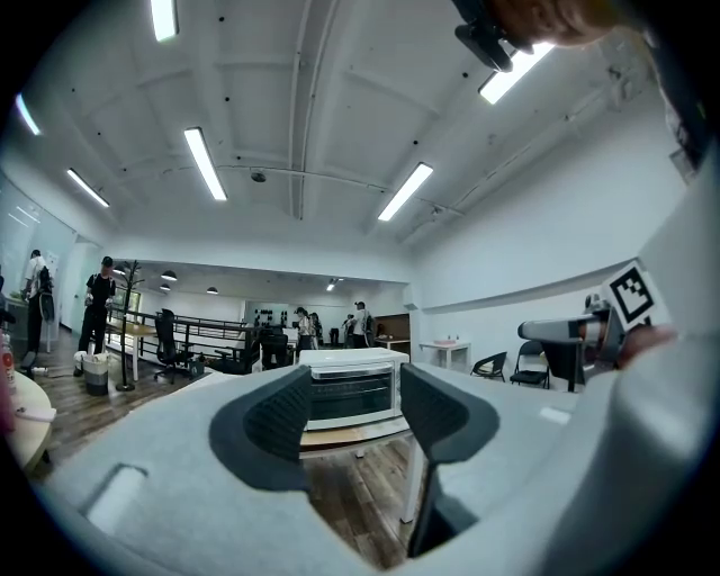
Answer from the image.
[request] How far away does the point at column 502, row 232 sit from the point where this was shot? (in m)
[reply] 2.08 m.
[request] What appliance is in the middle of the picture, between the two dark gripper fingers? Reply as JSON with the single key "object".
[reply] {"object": "toaster oven"}
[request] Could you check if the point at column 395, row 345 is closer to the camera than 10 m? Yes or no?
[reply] Yes.
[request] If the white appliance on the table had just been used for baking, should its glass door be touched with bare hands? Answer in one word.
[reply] No
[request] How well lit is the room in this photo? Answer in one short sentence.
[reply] The room is well lit, with bright light strips on the ceiling.
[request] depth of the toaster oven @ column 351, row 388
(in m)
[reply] 0.56 m.
